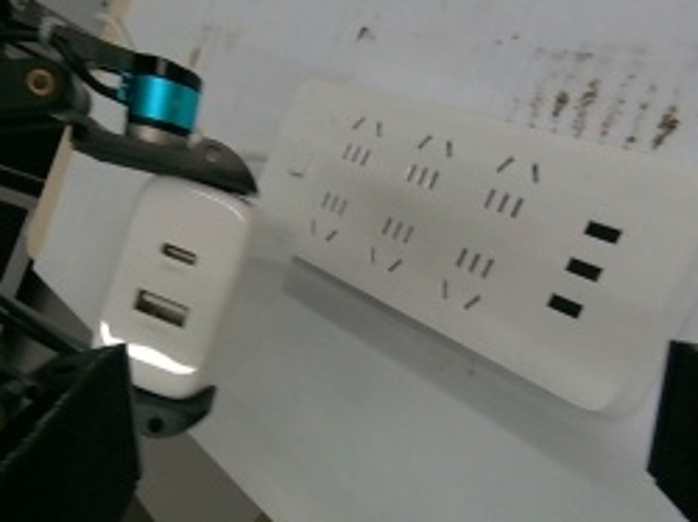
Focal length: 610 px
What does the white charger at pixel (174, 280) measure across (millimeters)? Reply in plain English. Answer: In reality, the white charger at pixel (174, 280) is 25 mm wide.
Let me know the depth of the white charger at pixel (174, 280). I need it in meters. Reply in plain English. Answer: Looking through the camera, the white charger at pixel (174, 280) is about 0.131 m away.
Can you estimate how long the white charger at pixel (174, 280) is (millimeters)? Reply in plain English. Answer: A ruler laid along the white charger at pixel (174, 280) would read about 45 mm.
